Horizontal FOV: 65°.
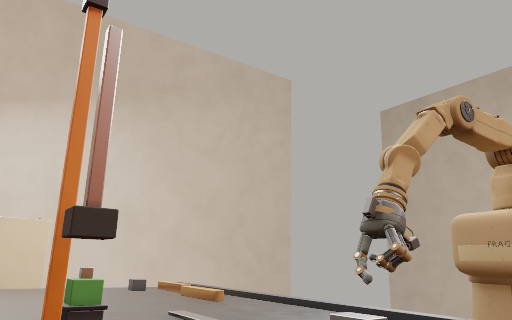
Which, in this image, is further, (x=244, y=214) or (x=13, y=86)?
(x=244, y=214)

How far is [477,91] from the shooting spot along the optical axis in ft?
16.598

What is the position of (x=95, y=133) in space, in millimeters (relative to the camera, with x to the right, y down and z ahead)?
(-171, -28, 428)

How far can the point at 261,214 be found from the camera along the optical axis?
181.61 inches

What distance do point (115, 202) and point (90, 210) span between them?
350.3 cm

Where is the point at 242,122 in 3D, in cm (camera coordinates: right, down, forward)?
(-15.8, -43.9, 470.5)

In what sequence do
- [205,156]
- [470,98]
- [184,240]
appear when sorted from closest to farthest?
[184,240], [205,156], [470,98]

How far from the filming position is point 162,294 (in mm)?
1329

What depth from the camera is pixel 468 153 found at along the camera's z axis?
5.025 metres

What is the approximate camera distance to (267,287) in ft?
14.673

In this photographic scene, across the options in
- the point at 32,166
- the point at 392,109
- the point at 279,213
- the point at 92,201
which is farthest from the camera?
the point at 392,109

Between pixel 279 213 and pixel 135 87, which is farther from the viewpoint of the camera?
pixel 279 213

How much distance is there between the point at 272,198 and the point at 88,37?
14.091 ft

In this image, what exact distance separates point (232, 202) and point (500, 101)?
3.413 m

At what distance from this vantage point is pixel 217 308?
3.197ft

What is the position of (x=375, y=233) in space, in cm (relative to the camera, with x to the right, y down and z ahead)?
(19.5, 12.0, 65.7)

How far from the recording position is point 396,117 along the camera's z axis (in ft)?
19.730

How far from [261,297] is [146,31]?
3665mm

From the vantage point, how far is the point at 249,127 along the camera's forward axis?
187.04 inches

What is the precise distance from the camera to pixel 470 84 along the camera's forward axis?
5.149m

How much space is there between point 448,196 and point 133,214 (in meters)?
3.870

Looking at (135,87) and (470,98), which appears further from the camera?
(470,98)

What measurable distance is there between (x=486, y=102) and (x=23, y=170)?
5088 mm
